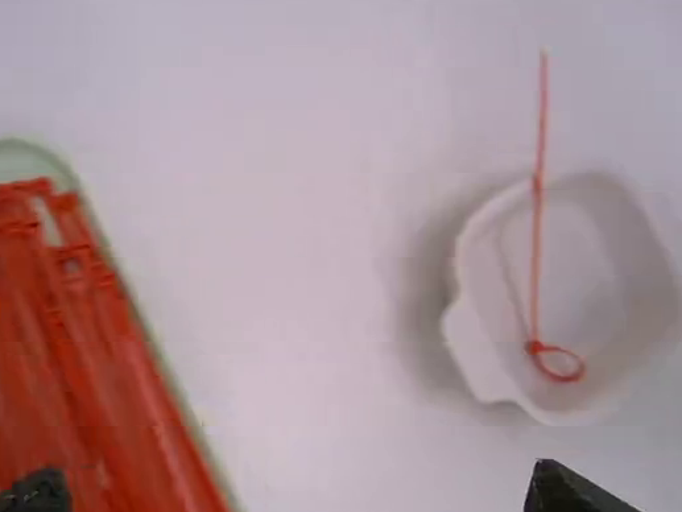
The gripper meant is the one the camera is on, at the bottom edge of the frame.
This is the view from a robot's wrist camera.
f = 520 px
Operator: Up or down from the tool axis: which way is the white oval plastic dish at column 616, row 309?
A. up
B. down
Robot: B
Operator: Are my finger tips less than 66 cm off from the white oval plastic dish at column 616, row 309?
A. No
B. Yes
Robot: B
